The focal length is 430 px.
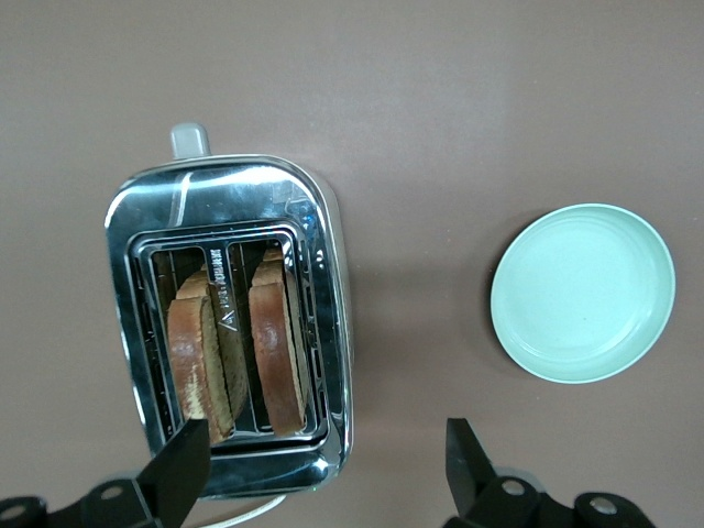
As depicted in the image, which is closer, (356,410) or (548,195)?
(548,195)

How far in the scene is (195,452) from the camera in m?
0.138

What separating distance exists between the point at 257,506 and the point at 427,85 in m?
0.527

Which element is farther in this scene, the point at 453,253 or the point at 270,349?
the point at 453,253

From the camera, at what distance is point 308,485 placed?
31.7 cm

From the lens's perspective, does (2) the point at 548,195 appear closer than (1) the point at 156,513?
No

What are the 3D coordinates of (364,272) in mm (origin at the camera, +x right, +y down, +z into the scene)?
(10, 4, 468)

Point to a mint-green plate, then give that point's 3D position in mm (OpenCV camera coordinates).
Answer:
[582, 293], at (251, 27, 469)

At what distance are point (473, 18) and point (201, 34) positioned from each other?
27.1cm

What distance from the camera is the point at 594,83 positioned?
1.419 feet

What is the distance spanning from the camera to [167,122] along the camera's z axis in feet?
1.434

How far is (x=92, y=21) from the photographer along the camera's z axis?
0.418 m

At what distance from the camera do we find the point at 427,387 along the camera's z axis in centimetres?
49.4

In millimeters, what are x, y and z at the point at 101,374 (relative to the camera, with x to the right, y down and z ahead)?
(-293, 122, 488)

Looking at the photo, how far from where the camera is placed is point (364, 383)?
0.494m

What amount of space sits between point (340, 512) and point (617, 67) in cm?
59.0

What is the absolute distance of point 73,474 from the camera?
512mm

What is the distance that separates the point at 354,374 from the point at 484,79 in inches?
13.63
